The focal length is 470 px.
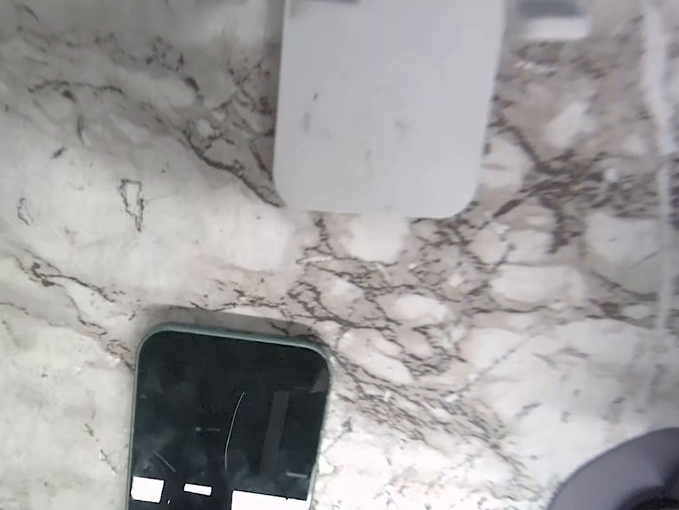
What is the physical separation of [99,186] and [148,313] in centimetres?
4.4

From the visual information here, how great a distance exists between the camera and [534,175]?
176mm

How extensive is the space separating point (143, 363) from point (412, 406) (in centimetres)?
10.0

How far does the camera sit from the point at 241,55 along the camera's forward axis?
148 mm

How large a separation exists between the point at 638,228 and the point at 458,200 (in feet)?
0.216

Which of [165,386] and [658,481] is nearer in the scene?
[165,386]

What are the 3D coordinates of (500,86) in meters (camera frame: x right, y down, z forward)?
(0.047, -0.048, 0.169)

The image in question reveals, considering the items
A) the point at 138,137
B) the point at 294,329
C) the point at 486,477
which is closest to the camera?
the point at 138,137

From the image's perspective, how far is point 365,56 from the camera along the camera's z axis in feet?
0.496

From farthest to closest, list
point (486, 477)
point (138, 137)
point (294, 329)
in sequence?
point (486, 477)
point (294, 329)
point (138, 137)

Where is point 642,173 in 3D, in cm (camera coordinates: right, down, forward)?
(9.5, -2.3, 18.3)

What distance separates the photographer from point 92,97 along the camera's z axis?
13.9 centimetres

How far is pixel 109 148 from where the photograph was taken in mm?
142

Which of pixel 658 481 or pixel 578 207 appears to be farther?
pixel 658 481

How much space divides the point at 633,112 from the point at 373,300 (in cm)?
9.7

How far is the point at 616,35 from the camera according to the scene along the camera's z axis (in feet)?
0.570

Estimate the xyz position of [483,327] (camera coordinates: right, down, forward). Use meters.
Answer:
(0.049, 0.026, 0.180)

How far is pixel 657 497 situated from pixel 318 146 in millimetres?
185

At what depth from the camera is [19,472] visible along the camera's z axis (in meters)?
0.150

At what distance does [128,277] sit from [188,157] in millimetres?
43

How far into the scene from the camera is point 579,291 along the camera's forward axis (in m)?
0.186

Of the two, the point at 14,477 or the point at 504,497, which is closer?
the point at 14,477

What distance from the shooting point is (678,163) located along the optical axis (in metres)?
0.185
